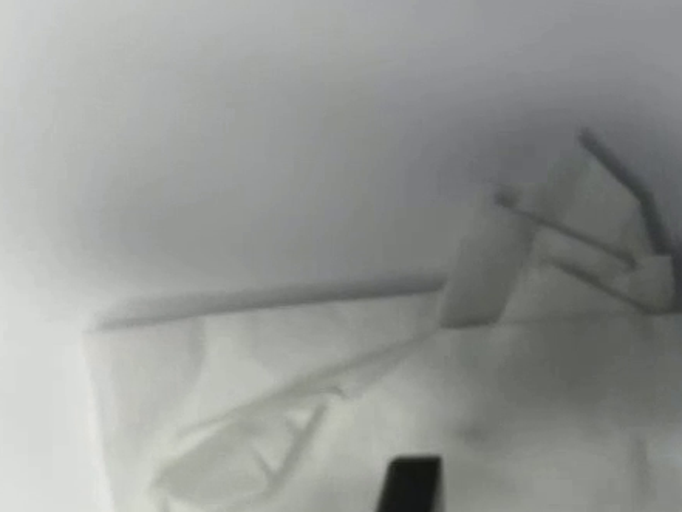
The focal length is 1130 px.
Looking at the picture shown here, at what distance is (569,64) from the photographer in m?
0.19

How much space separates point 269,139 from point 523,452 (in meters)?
0.07

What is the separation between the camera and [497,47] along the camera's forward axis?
0.19 metres

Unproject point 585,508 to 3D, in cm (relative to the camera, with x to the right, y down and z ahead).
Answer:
(4.5, 4.6, 20.1)

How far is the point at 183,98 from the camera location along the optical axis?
0.612 feet

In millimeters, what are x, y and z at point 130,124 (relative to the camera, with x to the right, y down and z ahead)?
(-31, -20, 186)

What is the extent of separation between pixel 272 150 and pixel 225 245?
1.7 cm

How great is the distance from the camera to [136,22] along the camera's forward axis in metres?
0.18

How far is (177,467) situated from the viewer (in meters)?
0.19

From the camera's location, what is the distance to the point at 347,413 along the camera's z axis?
0.20 meters

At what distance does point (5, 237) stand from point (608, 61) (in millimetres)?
102

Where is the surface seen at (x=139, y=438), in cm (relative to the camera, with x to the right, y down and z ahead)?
(-3.3, 3.0, 19.3)

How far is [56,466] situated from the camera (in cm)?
19.4

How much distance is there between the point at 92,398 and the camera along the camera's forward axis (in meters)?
0.19

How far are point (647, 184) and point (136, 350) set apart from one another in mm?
92

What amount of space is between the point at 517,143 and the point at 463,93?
13 mm

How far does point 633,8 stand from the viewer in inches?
7.65

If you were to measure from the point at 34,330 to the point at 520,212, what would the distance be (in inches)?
3.21
